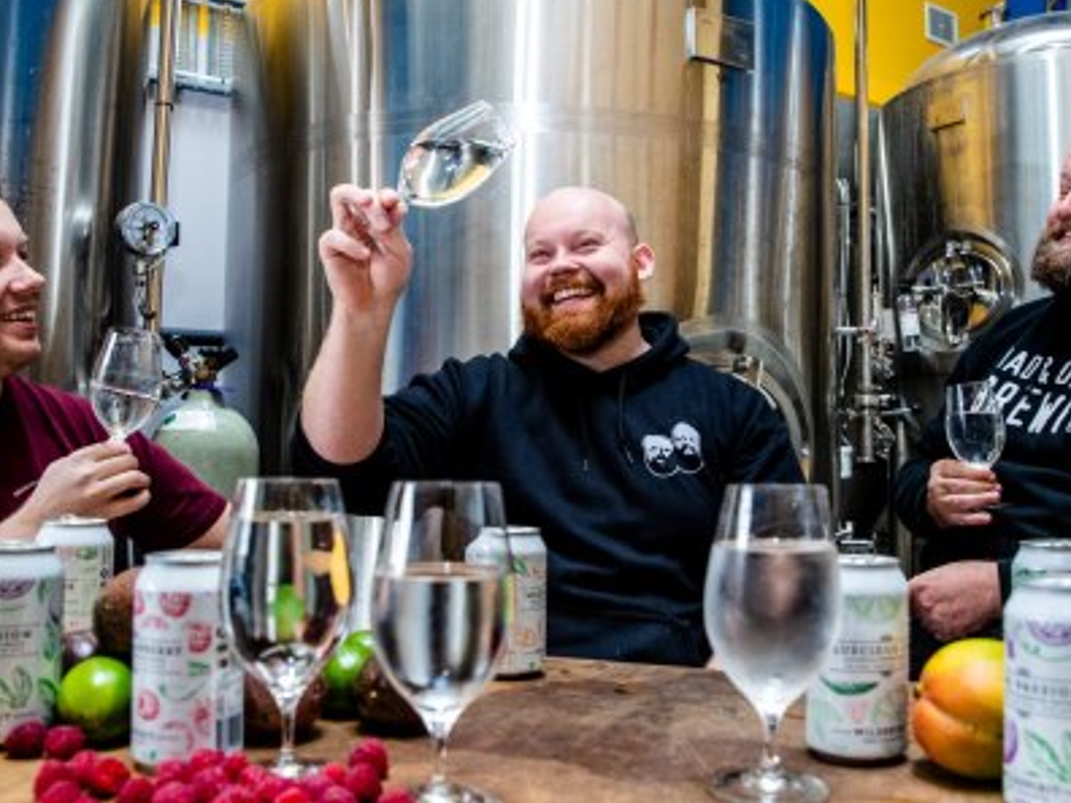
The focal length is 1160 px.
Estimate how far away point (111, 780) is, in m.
0.669
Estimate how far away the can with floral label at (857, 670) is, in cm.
76.8
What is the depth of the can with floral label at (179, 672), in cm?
73.8
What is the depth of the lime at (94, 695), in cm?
78.5
